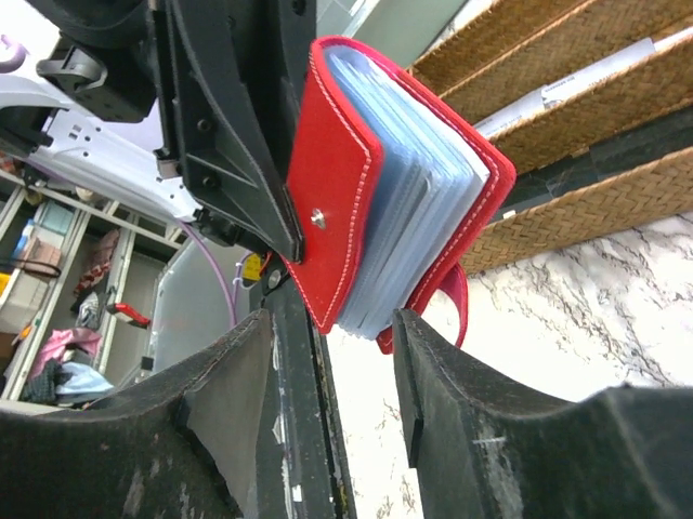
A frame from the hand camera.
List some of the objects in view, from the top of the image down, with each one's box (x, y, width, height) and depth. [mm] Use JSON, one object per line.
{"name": "brown woven basket", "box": [442, 0, 251, 123], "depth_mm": 341}
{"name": "brown woven basket", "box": [411, 0, 176, 95], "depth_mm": 429}
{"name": "brown woven basket", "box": [492, 37, 201, 137], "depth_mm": 283}
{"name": "light blue cloth", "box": [326, 45, 163, 295], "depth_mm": 121}
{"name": "brown woven basket", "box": [461, 147, 232, 127], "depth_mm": 254}
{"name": "pink cloth", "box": [29, 328, 73, 50], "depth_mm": 2112}
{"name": "light blue cloth", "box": [55, 362, 59, 34], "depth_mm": 1875}

